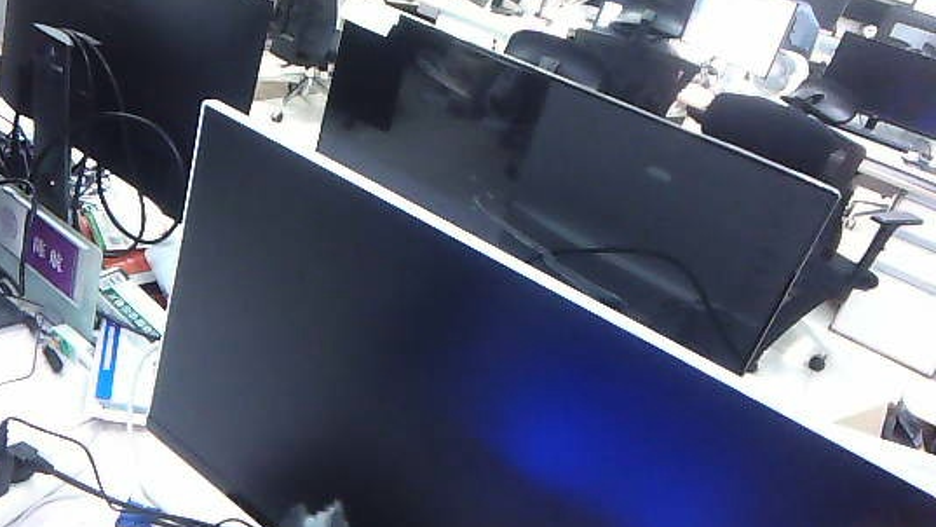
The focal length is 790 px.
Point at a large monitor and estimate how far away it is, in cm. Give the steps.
Position in the image: (647, 213)
Opposite edges: (339, 58), (789, 283)
Span in the image = sqrt((789 - 339)^2 + (283 - 58)^2) = 503 px
True span: about 50.6 cm
Depth = focal length * true span / span in the image = 790 * 50.6 / 503 = 79.5 cm
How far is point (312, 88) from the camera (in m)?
3.727
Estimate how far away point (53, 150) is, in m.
1.019
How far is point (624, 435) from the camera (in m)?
0.447
